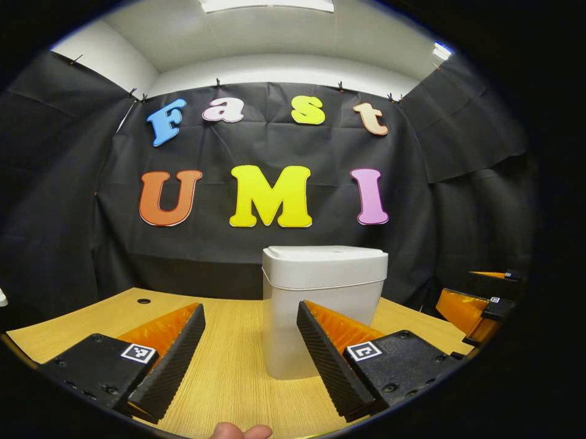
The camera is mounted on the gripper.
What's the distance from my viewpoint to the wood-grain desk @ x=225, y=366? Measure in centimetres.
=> 27.0 centimetres.
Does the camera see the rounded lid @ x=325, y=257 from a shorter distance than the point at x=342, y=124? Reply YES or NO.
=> YES.
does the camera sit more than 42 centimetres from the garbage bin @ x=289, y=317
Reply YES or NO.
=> NO.
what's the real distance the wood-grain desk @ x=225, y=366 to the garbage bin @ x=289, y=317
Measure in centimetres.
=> 22.8 centimetres.
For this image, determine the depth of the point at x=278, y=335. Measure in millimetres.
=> 230 millimetres.
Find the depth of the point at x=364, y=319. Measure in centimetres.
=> 25.3 centimetres.
